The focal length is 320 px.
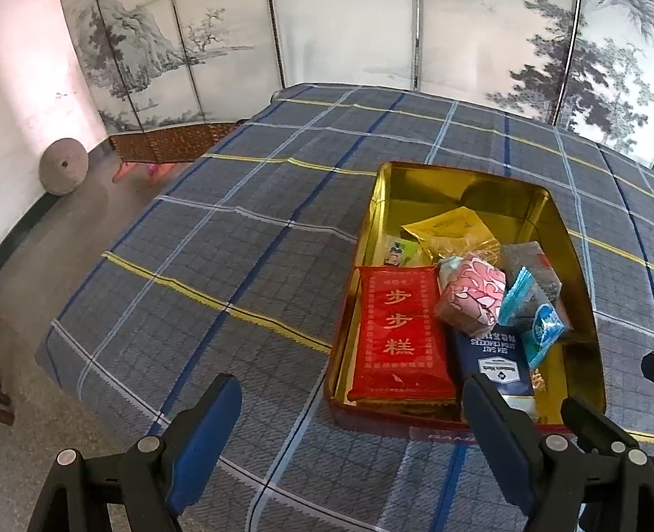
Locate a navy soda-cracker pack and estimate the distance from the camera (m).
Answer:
(494, 358), 0.163 m

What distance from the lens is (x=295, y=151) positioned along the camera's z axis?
16.87 inches

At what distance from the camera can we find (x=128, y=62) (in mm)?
1176

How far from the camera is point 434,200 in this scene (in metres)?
0.31

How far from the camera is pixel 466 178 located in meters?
0.28

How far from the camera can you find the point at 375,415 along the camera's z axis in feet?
0.49

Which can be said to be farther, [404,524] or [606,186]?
[606,186]

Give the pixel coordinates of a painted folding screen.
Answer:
(343, 9)

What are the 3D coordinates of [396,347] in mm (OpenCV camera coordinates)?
(41, 48, 182)

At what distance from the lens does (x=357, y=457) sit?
17.2cm

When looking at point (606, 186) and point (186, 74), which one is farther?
point (186, 74)

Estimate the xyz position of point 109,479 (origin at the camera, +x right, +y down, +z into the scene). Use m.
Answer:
(-0.057, 0.051, 0.053)

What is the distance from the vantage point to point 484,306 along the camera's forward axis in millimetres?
162

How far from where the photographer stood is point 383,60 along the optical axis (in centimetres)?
92.9

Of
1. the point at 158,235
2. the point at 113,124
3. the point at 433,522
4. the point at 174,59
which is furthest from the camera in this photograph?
the point at 113,124

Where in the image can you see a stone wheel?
(64, 165)

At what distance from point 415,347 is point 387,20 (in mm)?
1069

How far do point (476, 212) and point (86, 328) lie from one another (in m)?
0.43

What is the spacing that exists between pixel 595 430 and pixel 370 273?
0.575 feet

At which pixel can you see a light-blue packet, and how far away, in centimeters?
[541, 327], 15.7 centimeters

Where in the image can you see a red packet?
[398,338]

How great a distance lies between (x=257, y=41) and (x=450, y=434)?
4.282ft
